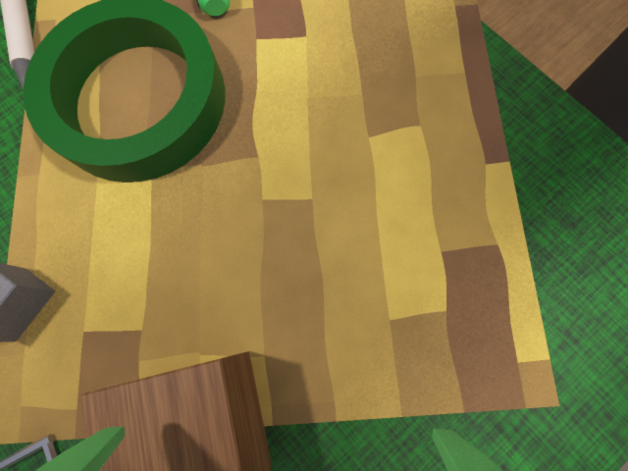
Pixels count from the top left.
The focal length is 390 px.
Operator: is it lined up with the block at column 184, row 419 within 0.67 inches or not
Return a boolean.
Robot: false
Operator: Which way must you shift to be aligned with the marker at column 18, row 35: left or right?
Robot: left
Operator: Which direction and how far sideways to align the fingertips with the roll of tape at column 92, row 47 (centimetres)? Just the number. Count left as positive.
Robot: +12.1
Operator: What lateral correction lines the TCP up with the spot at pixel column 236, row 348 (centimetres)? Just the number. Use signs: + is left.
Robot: +2.8
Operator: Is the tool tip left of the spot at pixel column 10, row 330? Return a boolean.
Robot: false
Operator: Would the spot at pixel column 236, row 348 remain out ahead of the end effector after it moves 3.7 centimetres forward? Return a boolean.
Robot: true
